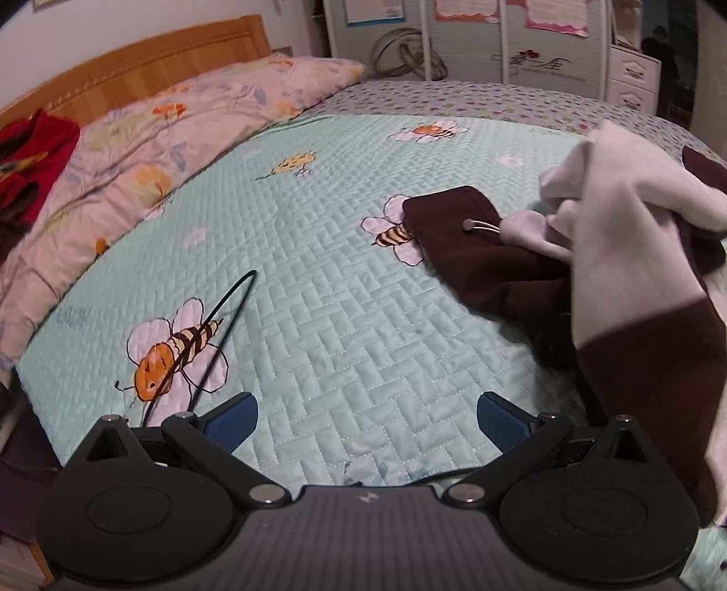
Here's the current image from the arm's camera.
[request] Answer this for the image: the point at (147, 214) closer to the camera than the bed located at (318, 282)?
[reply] no
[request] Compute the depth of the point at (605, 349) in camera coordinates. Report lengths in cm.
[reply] 15.5
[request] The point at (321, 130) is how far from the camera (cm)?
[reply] 76.1
